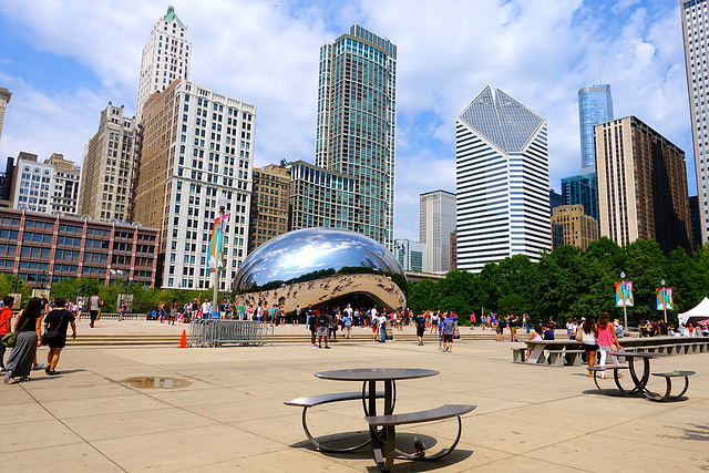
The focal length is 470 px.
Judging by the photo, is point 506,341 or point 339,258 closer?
point 506,341

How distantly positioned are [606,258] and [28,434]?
226 ft

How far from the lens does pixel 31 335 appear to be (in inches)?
373

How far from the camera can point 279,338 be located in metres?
24.2

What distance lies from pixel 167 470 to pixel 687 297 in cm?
6761

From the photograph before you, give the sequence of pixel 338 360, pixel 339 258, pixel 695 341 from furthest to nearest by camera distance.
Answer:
pixel 339 258, pixel 695 341, pixel 338 360

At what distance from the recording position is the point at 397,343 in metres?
25.5

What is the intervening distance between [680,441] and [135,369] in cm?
1114

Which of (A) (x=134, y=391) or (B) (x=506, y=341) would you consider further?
(B) (x=506, y=341)

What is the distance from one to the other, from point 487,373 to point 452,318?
9373 millimetres

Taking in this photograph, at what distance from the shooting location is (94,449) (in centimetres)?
491

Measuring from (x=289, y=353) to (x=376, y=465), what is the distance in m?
13.2

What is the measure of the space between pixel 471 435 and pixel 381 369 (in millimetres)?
1345

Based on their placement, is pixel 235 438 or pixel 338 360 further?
pixel 338 360

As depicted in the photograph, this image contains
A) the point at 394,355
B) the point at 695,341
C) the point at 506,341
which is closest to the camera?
the point at 394,355

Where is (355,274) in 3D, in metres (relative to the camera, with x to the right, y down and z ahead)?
(0.05, 3.21, 40.31)

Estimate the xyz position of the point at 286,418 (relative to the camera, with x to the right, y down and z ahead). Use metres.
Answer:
(-0.96, 2.56, 6.68)

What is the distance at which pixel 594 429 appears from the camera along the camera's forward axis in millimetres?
6191

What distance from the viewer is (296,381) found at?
10.2 metres

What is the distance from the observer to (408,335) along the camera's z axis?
31938 mm

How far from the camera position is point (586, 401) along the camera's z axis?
28.0 ft

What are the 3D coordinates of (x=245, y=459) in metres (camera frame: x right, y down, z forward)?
(-1.07, 2.18, 4.63)

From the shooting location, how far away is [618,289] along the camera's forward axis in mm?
35156
